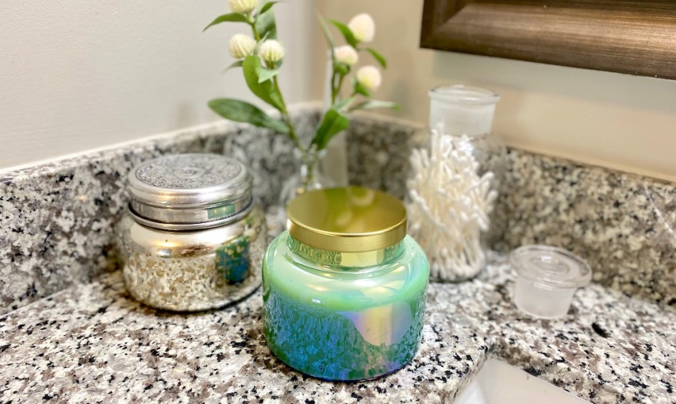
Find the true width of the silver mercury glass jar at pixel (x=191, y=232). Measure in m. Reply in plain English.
0.113 meters
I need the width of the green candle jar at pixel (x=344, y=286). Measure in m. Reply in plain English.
0.110 meters, roughly.
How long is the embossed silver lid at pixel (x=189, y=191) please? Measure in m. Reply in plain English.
0.091 meters end to end.
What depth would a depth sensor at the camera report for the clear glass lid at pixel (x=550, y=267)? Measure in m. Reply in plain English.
I'd say 0.556 meters.
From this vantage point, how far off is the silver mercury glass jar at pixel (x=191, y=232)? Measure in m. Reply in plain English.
About 0.510 meters.
